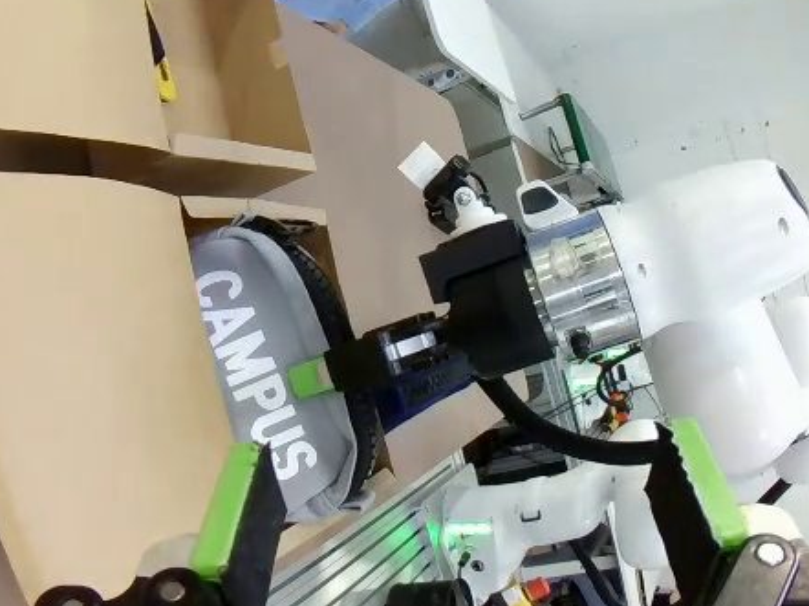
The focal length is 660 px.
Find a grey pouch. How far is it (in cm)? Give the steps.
Pixel: (260, 312)
Opposite edges: (247, 227), (329, 513)
Apparent span = √((329 − 247)² + (513 − 227)²) = 298 px
Actual span ≈ 20.7 cm
Distance = focal length × actual span ÷ apparent span = 660 × 20.7 ÷ 298 = 45.8 cm
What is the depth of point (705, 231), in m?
0.364
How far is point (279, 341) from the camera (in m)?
0.447
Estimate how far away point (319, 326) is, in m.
0.447
